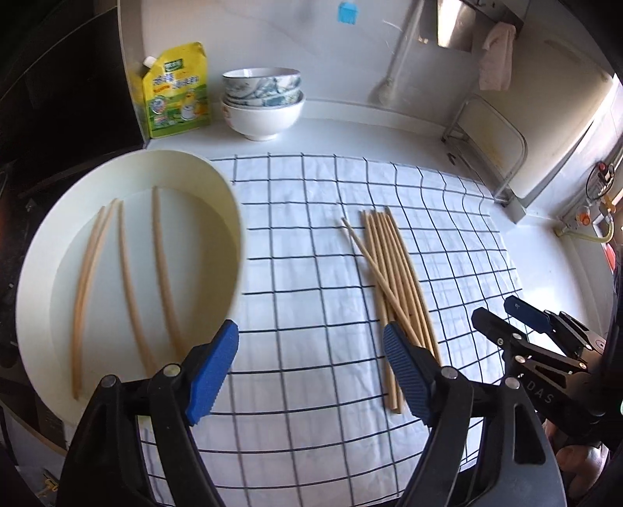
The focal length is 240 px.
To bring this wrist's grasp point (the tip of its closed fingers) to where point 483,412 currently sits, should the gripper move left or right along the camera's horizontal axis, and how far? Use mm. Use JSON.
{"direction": "right", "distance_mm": 62}

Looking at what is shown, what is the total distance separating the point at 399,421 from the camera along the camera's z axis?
18.6cm

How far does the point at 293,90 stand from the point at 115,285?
33.9 centimetres

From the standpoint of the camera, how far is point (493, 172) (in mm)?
399

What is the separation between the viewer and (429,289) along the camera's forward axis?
0.871 feet

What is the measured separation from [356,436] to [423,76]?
0.601 metres

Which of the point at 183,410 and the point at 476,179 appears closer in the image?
the point at 183,410

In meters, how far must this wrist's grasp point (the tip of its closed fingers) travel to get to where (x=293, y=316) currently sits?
0.099

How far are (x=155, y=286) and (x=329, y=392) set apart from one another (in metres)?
0.193

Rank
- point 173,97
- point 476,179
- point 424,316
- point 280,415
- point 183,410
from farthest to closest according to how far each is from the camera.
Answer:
point 476,179 > point 173,97 > point 424,316 > point 280,415 > point 183,410

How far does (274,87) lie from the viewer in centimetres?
25.8

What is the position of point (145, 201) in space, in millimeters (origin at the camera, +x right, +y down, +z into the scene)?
(-205, -74, 237)

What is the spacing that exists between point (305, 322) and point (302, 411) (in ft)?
0.282

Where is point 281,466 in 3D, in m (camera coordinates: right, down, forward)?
(-0.026, 0.181, 0.153)

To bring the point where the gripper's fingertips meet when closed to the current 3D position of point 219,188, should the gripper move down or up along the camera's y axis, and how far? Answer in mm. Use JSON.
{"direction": "up", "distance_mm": 104}

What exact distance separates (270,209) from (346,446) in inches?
10.75

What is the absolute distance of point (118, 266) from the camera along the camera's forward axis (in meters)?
0.195

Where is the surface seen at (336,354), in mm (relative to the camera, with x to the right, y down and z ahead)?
(24, 88, 214)

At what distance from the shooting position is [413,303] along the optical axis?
0.246m

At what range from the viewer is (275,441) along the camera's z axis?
6.51 inches

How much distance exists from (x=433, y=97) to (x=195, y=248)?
1.809 ft

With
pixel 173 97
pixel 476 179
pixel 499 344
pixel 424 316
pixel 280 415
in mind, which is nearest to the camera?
pixel 499 344

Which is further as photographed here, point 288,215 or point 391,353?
point 288,215

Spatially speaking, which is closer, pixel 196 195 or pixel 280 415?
pixel 280 415

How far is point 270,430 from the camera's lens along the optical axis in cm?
17.0

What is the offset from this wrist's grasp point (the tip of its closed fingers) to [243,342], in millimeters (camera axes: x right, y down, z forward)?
(-63, 40, 76)

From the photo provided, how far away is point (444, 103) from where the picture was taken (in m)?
0.396
